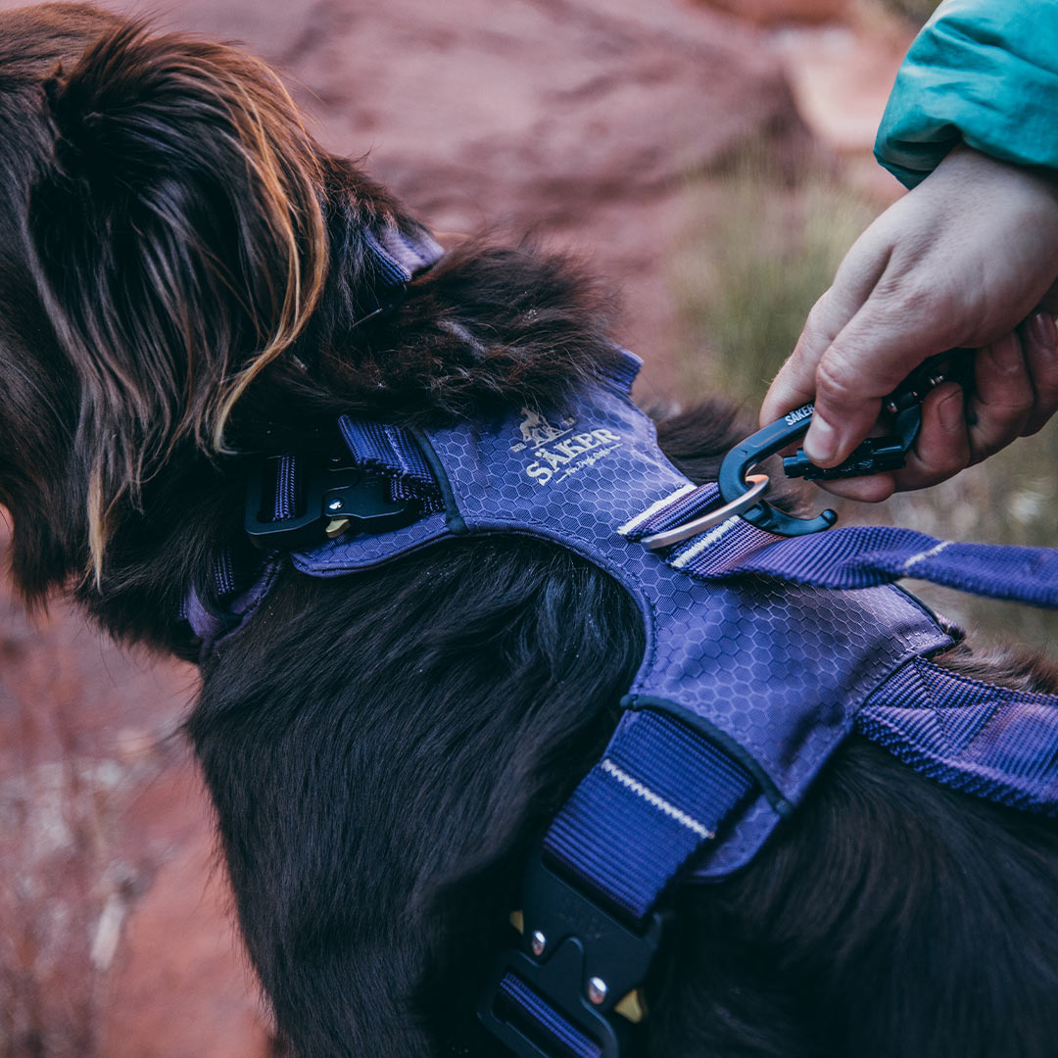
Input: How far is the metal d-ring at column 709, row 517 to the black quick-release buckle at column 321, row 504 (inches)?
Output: 5.0 in.
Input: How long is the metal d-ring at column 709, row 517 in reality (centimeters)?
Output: 4.0 cm.
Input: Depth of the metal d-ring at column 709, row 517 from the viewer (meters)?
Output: 0.389 m.
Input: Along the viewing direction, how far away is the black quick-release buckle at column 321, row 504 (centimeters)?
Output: 42.4 cm.
